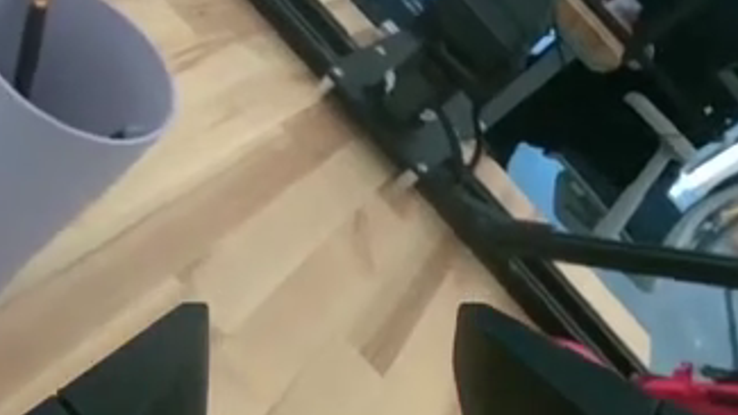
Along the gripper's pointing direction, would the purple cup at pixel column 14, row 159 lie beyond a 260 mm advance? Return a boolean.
False

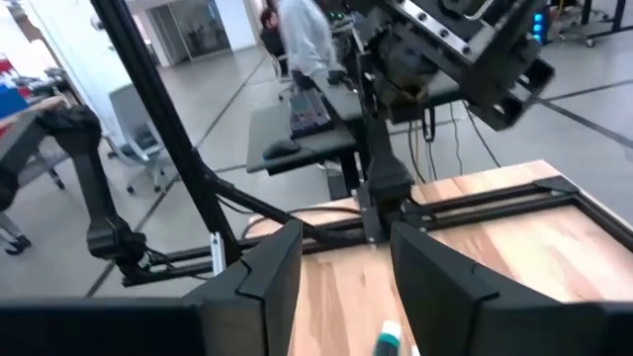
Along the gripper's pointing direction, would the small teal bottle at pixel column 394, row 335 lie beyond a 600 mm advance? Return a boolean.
False

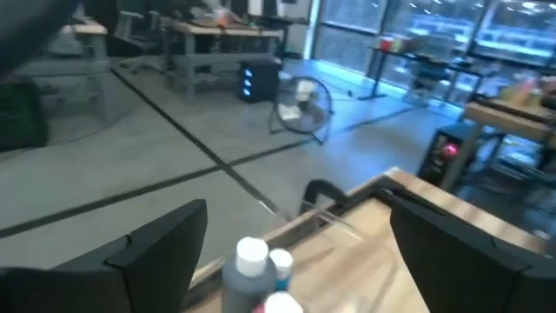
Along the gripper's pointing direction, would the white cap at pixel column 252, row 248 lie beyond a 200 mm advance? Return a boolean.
False

